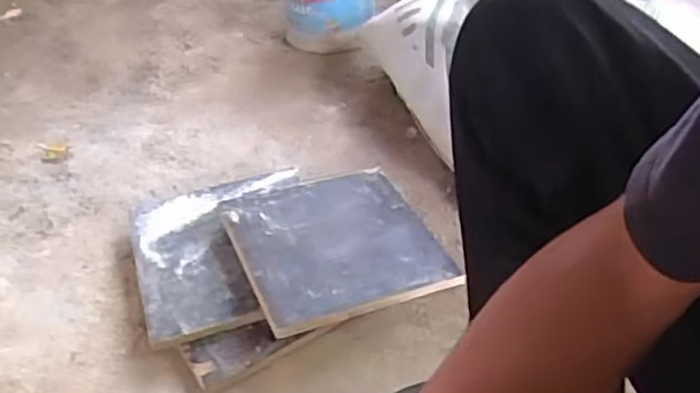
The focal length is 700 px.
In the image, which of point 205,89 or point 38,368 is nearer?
point 38,368

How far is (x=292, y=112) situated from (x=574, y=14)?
2.339ft

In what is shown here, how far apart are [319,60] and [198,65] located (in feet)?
0.746

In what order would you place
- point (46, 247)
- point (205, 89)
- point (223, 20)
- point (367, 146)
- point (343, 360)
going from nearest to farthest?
1. point (343, 360)
2. point (46, 247)
3. point (367, 146)
4. point (205, 89)
5. point (223, 20)

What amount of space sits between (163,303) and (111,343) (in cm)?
7.8

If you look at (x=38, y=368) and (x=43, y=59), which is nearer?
(x=38, y=368)

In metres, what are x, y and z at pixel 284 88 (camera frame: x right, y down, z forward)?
(-0.115, -0.190, 1.231)

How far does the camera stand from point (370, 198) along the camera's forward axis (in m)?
0.984

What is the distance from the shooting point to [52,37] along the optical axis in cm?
139.2

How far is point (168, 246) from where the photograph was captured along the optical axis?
3.005 ft

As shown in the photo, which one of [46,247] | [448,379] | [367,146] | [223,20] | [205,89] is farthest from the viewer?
[223,20]

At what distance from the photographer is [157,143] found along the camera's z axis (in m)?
1.129

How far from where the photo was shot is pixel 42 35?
1.402 metres

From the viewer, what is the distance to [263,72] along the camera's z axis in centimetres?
128.0

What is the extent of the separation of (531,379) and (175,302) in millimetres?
586

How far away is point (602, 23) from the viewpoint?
497 mm

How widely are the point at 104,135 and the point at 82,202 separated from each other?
15.4cm

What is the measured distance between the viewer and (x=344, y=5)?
1.269 metres

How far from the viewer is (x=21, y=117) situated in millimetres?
1175

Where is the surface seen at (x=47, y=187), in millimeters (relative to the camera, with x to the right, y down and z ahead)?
(-454, -13, 1051)

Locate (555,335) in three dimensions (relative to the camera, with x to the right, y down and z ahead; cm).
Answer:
(10.5, 7.1, 35.7)

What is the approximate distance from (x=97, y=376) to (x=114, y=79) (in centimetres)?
61.8

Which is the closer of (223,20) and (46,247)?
(46,247)
